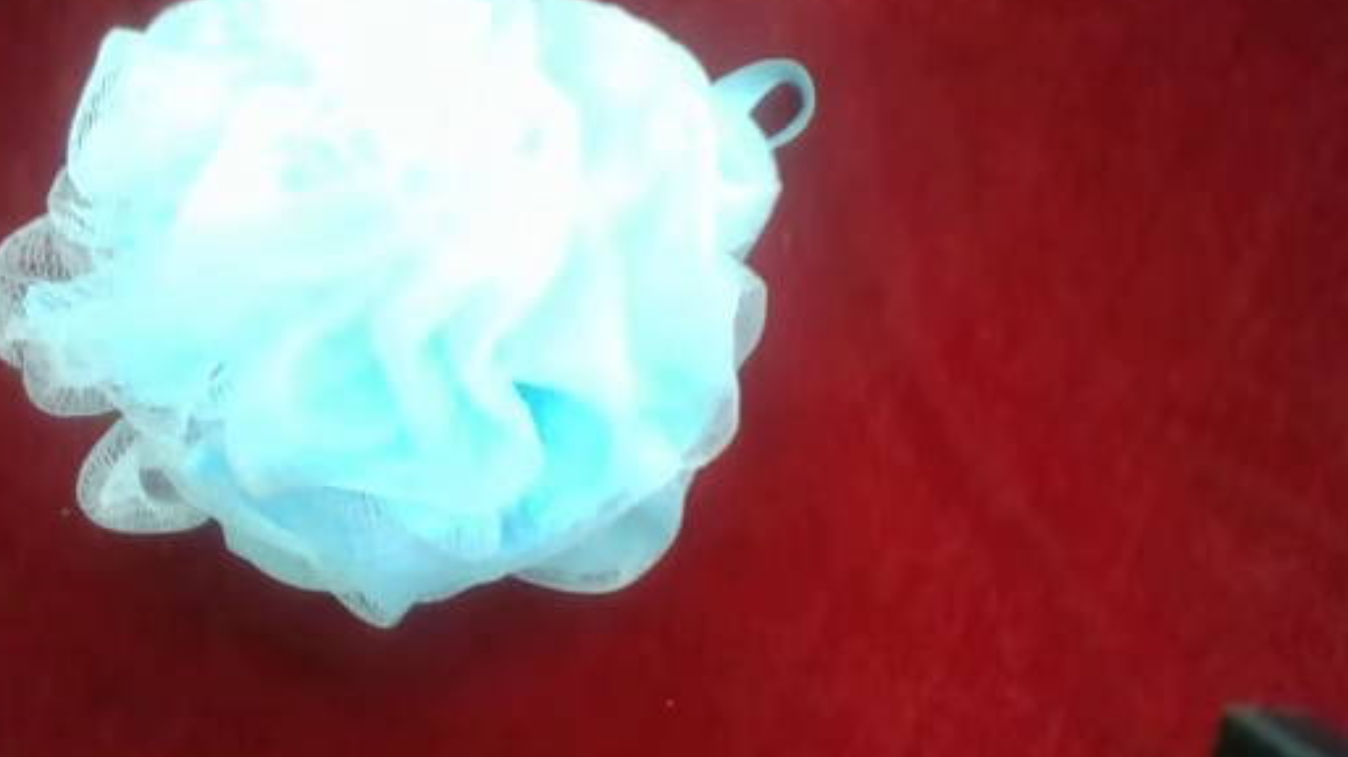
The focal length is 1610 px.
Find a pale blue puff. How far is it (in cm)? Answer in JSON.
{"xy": [387, 248], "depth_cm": 26.9}
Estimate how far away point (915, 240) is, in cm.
37.5
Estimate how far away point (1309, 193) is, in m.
0.370
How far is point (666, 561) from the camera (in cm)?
35.3
